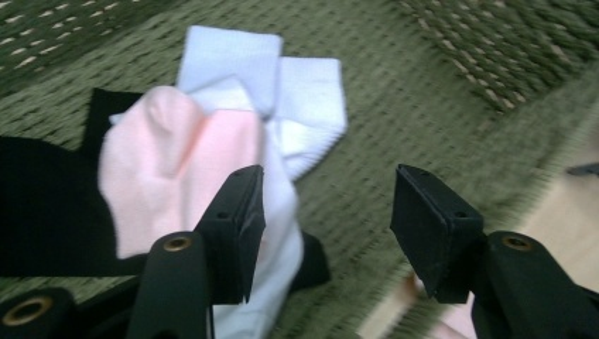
1. How much further from the lens than pixel <263, 284> is pixel <389, 76>? Answer in a sentence.
It's 8.0 cm deeper.
2. Estimate, in the real 3D scene, the distance from pixel <324, 23> to the pink sock located at <163, 163>. Tell me briefly.
Estimated: 17.7 cm.
3. I want to know how far the pink sock located at <163, 163> is from the camera. Answer in a sentence.
It's 17.7 cm away.
4. Camera-to-pixel <324, 23> range? Answer in a sentence.
The depth is 26.0 cm.
5. Estimate the extra distance from the camera to pixel <582, 154> compared with pixel <96, 249>. Tell me briefly.
Roughly 10.4 cm farther from the camera.
6. What distance is pixel <472, 225> from the camera at? Tell me briefly.
Maybe 7.1 cm.
